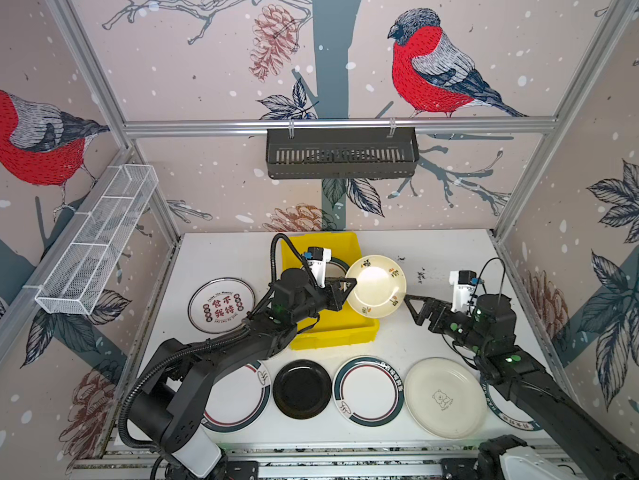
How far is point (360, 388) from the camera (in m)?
0.874
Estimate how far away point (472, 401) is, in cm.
85.2
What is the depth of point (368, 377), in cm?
89.0
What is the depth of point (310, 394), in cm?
85.1
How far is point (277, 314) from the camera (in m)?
0.694
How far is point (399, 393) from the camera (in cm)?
86.1
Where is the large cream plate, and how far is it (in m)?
(445, 396), 0.863 m
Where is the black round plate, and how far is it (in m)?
(302, 389), 0.865 m
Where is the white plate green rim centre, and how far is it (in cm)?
(368, 390), 86.5 cm
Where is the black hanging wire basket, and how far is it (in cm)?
(307, 152), 97.6 cm
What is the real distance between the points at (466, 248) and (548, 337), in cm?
37.2
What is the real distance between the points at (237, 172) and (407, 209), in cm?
60.9
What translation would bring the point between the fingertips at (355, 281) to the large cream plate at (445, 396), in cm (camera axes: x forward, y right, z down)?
3.0, 23.2, 29.2
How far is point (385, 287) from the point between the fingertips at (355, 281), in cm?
7.5
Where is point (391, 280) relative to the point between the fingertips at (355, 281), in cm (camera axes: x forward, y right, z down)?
0.9, 8.9, -0.2
